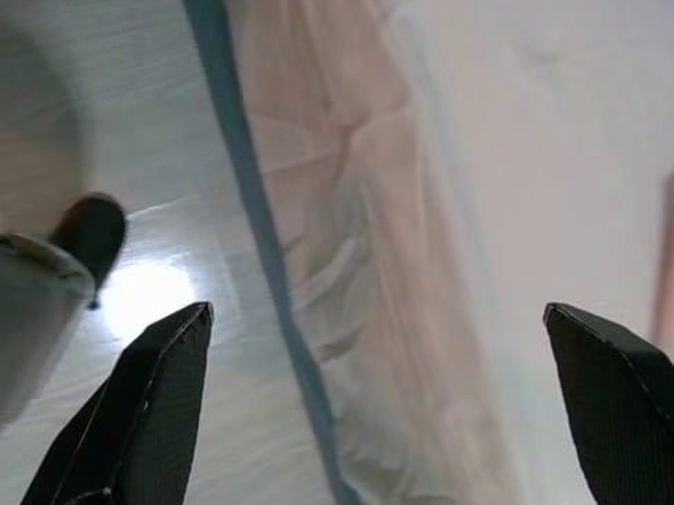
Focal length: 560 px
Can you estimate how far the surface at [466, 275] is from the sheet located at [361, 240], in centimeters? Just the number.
6.0
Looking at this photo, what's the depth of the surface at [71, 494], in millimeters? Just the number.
66
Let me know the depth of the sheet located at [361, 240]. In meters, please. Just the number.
0.281
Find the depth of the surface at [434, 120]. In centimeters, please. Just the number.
23.0
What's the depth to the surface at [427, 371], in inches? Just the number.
10.5
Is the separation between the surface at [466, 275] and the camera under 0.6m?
yes
